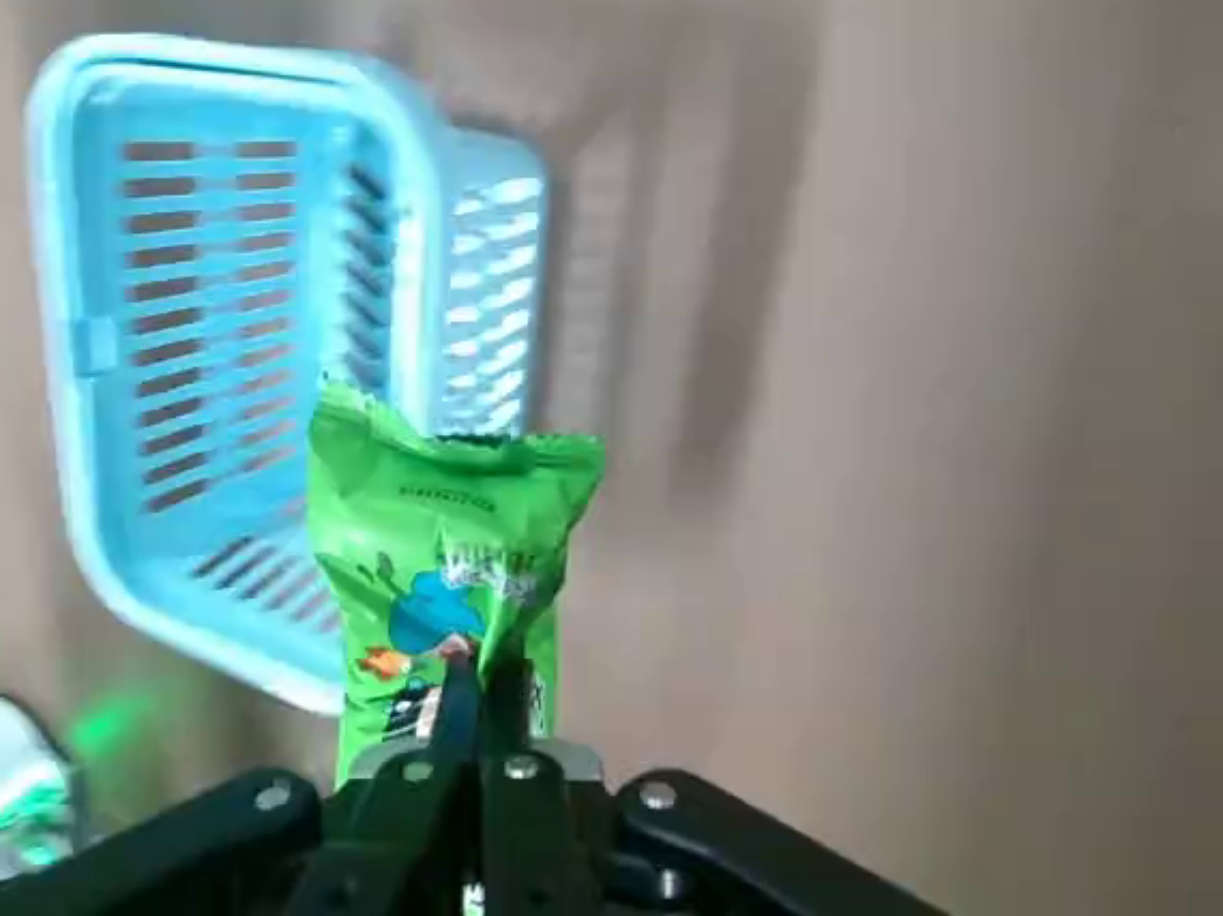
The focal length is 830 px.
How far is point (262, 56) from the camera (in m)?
0.338
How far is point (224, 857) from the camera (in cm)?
9.3
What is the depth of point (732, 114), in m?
0.436
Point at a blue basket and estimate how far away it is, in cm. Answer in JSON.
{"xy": [262, 219], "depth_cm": 52.3}
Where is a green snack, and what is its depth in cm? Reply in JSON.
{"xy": [438, 535], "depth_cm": 14.6}
